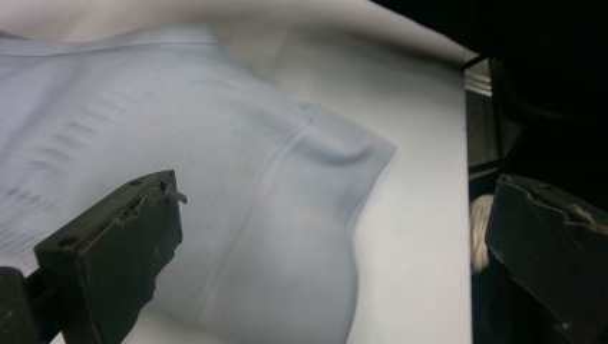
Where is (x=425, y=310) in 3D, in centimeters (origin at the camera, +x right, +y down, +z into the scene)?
(6.7, 7.6, 17.1)

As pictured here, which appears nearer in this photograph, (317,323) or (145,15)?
(317,323)

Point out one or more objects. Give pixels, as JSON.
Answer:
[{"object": "cloth", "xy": [215, 178]}]

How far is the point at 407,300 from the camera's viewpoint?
172 millimetres

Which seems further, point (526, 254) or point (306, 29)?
point (306, 29)

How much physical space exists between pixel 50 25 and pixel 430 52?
30.8cm

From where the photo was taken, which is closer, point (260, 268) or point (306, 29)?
point (260, 268)

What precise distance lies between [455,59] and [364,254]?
195 mm

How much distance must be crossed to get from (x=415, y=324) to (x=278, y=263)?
81 mm

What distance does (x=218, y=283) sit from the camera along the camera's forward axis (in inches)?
6.22

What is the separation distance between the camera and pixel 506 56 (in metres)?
0.227

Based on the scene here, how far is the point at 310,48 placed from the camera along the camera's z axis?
0.841ft

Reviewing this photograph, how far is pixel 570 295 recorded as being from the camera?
67 millimetres

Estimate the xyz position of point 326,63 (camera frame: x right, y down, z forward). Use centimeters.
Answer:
(1.8, -8.7, 24.9)

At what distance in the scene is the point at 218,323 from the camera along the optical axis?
15.2 centimetres

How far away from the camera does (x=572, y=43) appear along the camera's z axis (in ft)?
0.650

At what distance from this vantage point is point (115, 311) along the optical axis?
64 mm

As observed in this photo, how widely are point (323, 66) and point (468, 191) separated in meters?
0.142
